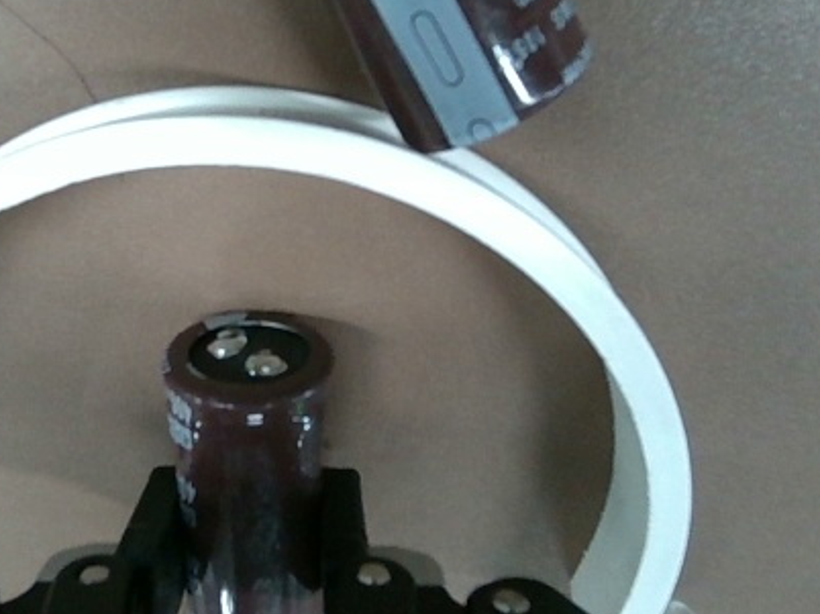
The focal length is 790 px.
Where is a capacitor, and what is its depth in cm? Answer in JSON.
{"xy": [243, 372], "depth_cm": 13.5}
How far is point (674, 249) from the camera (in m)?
0.141
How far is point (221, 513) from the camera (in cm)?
13.5
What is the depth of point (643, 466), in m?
0.134
